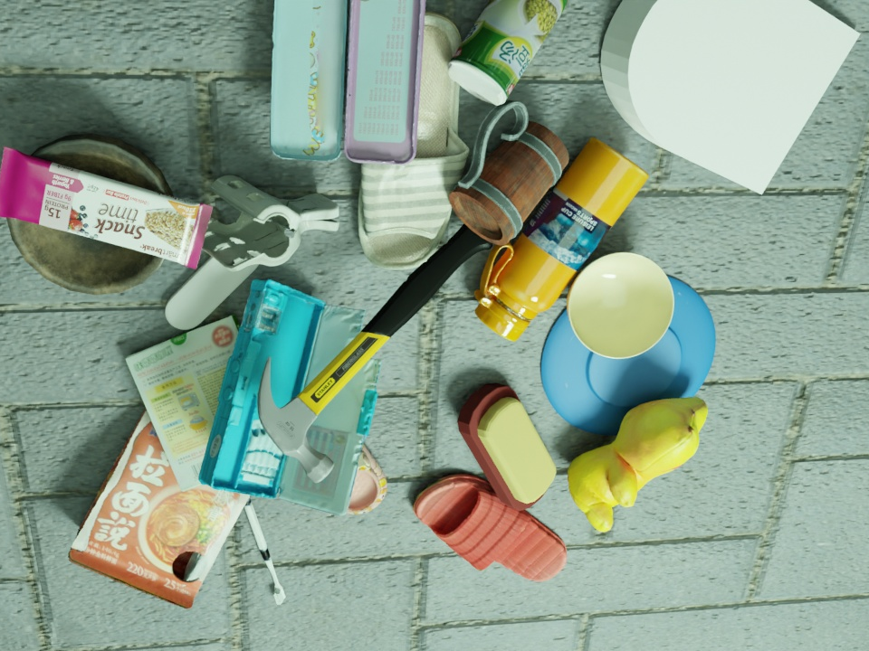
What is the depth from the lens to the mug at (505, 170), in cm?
86.0
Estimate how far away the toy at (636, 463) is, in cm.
103.1
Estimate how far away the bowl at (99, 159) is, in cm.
84.8
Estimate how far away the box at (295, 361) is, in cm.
90.6
